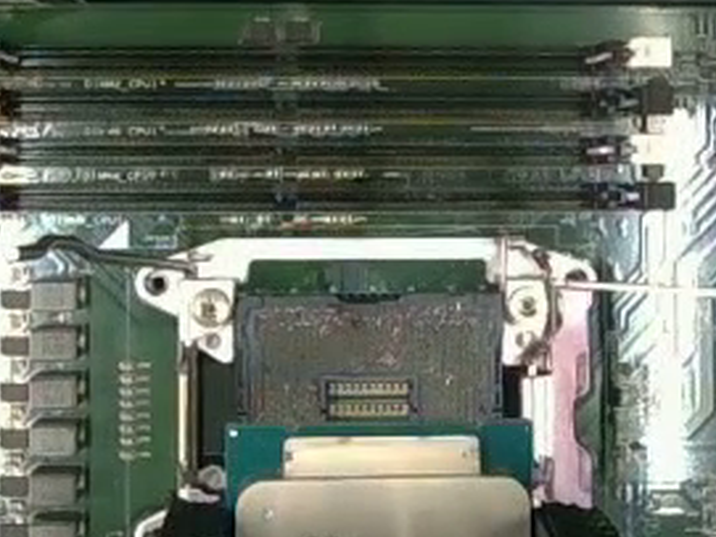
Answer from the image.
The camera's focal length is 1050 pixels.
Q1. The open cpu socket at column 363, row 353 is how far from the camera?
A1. Looks like 23.5 centimeters.

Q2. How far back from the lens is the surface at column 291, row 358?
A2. That's 23.4 centimeters.

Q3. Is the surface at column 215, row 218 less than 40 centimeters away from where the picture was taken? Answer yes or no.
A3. yes

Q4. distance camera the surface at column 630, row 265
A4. Roughly 24.2 centimeters from the viewpoint.

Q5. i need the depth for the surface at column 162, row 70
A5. Around 23.0 centimeters.

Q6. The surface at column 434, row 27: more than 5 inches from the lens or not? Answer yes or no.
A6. yes

